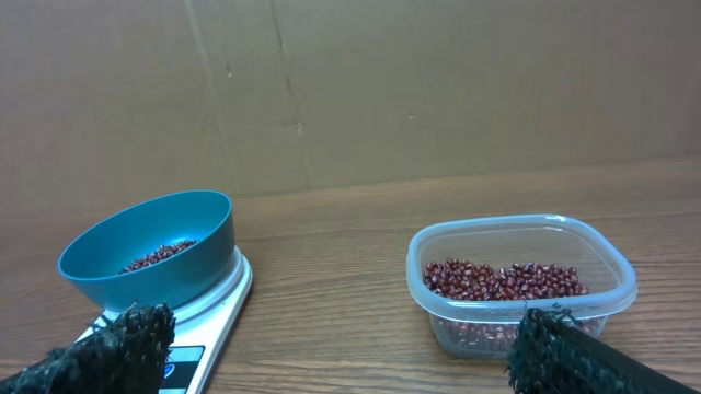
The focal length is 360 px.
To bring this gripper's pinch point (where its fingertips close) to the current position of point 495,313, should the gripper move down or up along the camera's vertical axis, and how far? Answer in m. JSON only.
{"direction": "down", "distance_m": 0.045}

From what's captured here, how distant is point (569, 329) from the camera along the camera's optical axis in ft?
0.255

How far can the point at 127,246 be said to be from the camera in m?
0.420

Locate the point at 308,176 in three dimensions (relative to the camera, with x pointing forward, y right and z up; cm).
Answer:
(65.1, -7.1, 3.4)

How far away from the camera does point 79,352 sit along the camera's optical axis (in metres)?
0.066

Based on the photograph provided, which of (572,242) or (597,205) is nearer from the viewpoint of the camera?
(572,242)

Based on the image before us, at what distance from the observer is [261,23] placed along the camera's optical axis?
554mm

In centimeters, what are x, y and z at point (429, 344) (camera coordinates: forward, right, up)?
(30.9, 7.2, -13.0)

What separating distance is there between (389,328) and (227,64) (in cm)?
49.0

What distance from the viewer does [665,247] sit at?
0.370 m

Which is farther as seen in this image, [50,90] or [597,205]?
[50,90]

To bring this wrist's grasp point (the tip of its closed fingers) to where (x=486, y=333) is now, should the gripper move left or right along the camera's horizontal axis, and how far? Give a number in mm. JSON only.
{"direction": "right", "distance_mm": 102}

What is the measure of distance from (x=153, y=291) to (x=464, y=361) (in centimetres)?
27.5

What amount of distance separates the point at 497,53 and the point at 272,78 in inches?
13.94

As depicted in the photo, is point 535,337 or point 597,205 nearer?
point 535,337

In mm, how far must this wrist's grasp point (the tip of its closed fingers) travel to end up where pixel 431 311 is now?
181

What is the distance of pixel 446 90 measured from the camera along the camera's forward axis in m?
0.557

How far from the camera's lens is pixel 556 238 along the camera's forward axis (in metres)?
0.320

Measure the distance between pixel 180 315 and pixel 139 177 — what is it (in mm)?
462

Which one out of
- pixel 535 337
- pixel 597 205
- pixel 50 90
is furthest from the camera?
pixel 50 90

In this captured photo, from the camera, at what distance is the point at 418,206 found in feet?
1.765

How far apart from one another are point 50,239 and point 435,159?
0.711 meters

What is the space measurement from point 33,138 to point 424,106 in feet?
2.473

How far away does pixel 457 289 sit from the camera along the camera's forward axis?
1.036 ft

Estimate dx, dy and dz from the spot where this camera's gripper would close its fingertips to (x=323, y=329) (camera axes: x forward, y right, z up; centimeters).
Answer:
(25.0, -2.3, -9.6)

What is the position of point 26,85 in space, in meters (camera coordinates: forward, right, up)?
(0.649, -0.590, 0.202)

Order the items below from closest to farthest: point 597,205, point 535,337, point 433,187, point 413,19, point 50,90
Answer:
point 535,337, point 597,205, point 413,19, point 433,187, point 50,90
